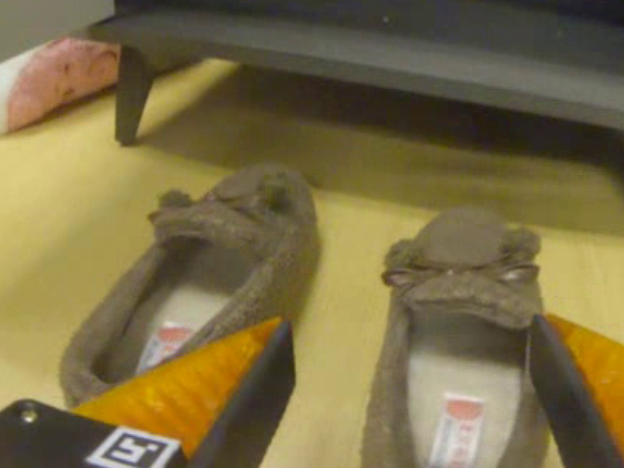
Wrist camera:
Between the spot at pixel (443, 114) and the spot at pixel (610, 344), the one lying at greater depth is the spot at pixel (443, 114).
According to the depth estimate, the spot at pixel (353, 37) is 11.9 inches from the camera.
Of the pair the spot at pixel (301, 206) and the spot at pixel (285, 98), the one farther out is the spot at pixel (285, 98).
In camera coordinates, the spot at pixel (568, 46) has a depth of 12.3 inches.
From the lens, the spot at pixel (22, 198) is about 13.6 inches away.
